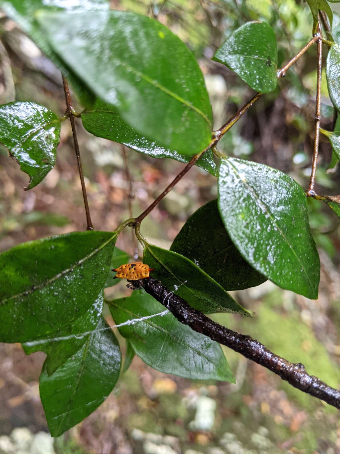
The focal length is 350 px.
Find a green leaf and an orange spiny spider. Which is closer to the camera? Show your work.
Green leaf: pixel (137, 73), depth: about 5.0 cm
Orange spiny spider: pixel (133, 271), depth: about 7.7 cm
Depths: 5.0 < 7.7
Closer: green leaf
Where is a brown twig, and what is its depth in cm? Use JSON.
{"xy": [222, 132], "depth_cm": 7.0}
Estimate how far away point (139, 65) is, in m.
0.05
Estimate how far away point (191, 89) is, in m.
0.06
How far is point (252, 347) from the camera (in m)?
0.07
